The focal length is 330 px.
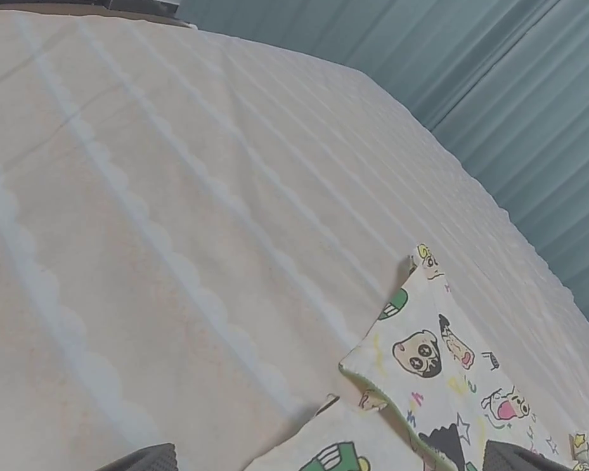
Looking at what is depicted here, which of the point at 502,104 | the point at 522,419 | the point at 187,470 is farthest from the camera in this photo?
the point at 502,104

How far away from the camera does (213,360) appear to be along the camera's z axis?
6.70 inches

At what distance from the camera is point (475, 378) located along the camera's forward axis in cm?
28.6

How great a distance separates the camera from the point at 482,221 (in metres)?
0.760

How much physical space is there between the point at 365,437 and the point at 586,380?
0.742 meters

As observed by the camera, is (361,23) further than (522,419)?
Yes

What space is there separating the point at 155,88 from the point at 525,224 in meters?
1.533

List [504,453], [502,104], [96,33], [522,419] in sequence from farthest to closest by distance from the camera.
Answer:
[502,104]
[96,33]
[522,419]
[504,453]

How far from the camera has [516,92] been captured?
1.152 m

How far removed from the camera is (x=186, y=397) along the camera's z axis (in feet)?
0.482

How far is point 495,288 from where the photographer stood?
500 mm

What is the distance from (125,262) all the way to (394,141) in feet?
2.226

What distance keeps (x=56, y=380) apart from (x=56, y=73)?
0.938 feet

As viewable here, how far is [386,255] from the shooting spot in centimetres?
35.3

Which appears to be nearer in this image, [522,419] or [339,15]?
[522,419]

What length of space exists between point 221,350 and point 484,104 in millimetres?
1491

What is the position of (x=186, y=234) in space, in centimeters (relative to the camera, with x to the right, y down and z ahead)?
(-7.4, -0.1, 22.2)

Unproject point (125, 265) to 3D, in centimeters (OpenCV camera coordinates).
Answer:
(-9.8, 1.5, 18.1)

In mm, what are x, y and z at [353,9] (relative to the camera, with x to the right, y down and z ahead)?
(246, -1054, 1369)

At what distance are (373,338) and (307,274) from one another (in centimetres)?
7.3

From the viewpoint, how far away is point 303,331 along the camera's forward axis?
0.218 m

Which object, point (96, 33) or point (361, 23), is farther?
point (361, 23)

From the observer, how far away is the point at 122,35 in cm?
38.6
